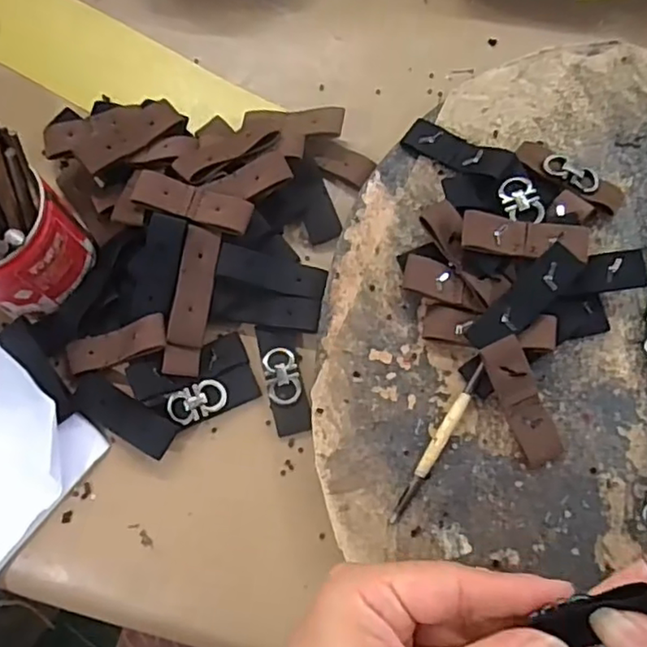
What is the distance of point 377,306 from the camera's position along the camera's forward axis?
32.3 centimetres

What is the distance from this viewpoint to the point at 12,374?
0.32m

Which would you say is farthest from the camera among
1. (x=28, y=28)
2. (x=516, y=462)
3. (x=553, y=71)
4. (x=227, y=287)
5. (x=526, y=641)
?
(x=28, y=28)

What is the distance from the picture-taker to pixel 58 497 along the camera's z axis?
1.018 ft

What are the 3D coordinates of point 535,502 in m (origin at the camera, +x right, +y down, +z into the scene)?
(0.100, 0.085, 0.291)

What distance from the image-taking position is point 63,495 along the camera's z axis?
31.2 cm

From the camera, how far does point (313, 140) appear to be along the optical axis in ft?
1.20

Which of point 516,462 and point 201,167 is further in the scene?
point 201,167

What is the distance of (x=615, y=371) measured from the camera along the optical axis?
1.010 feet

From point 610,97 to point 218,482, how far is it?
1.023 ft

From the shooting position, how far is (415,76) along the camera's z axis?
0.39 m

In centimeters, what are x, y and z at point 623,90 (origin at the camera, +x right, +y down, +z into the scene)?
(17.6, -13.7, 36.0)

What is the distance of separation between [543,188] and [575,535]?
0.17m

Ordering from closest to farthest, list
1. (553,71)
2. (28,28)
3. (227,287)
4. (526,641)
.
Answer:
(526,641)
(227,287)
(553,71)
(28,28)

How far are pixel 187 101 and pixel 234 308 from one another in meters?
0.14

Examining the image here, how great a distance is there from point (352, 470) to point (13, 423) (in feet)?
0.58

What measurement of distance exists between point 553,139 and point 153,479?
0.950 ft

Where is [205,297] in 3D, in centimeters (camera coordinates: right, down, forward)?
(-6.2, -1.4, 32.4)

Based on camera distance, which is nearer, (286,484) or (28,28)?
(286,484)

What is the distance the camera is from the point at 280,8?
0.41m

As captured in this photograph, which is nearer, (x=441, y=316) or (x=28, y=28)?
(x=441, y=316)

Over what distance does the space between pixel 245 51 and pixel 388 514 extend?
30.0 centimetres

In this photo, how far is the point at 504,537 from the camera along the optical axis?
28.6 cm
